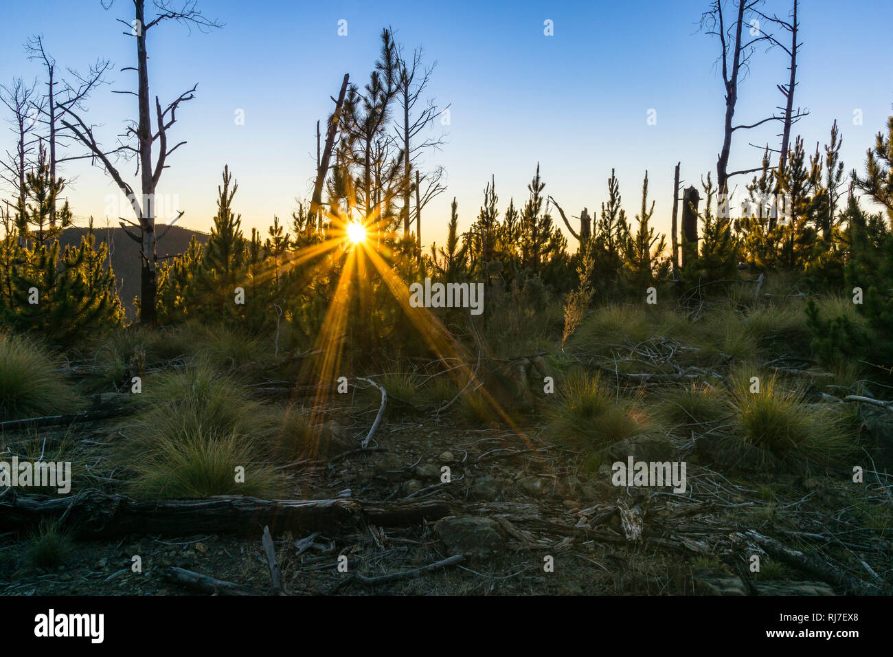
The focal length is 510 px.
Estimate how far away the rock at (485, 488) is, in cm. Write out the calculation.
Opposite edges: (471, 488), (499, 488)
True size ~ 20.8 cm
Apparent size = 499 - 471 = 28 px
Depth = focal length * true size / apparent size = 510 * 20.8 / 28 = 378.9 cm
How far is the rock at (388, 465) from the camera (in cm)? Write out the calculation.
Opposite edges: (374, 470), (405, 470)
True size ~ 25.1 cm
Apparent size = 405 - 374 = 31 px
Depth = focal length * true size / apparent size = 510 * 25.1 / 31 = 412.9 cm
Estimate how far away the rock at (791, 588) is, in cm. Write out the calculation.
Opposite edges: (756, 588), (832, 589)
True size ~ 37.9 cm
Apparent size = sqrt((832 - 756)**2 + (589 - 588)**2) = 76 px
Depth = focal length * true size / apparent size = 510 * 37.9 / 76 = 254.3 cm
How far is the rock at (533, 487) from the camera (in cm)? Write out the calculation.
Opposite edges: (521, 486), (544, 486)
True size ~ 17.2 cm
Apparent size = 544 - 521 = 23 px
Depth = focal length * true size / apparent size = 510 * 17.2 / 23 = 381.4 cm
